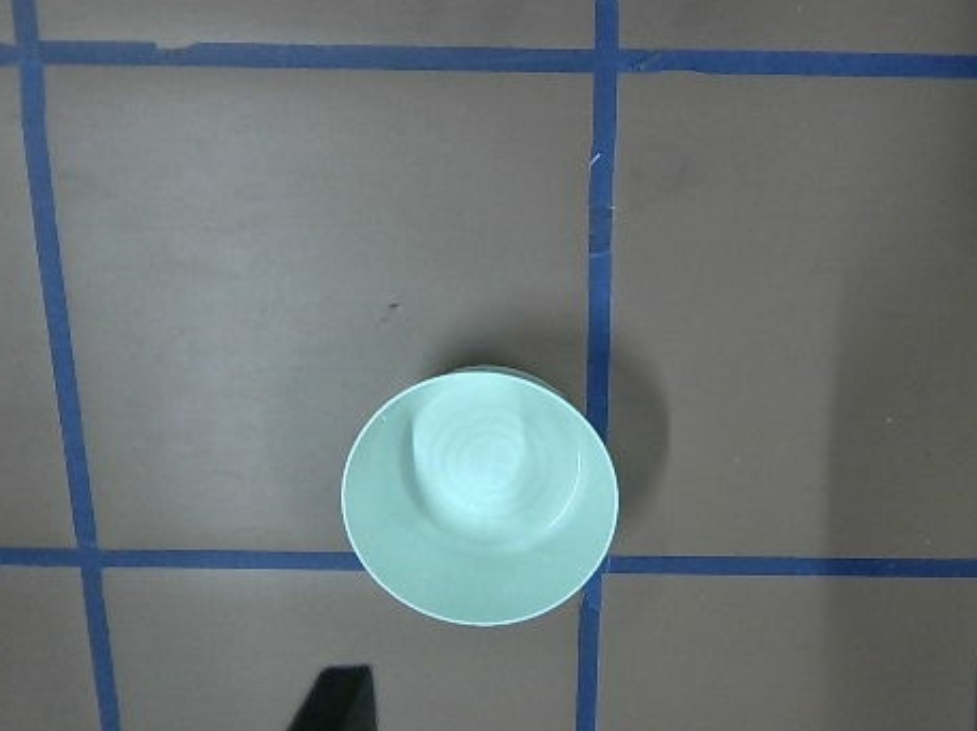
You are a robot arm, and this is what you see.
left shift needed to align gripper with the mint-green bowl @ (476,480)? Yes.
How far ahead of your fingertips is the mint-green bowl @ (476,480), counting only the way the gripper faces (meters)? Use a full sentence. Depth-wise, along the approach, the mint-green bowl @ (476,480) lies in front of the fingers by 0.302 meters.
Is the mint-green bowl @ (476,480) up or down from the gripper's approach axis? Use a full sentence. To aim directly at the mint-green bowl @ (476,480), the end effector must shift, in its own frame, down.
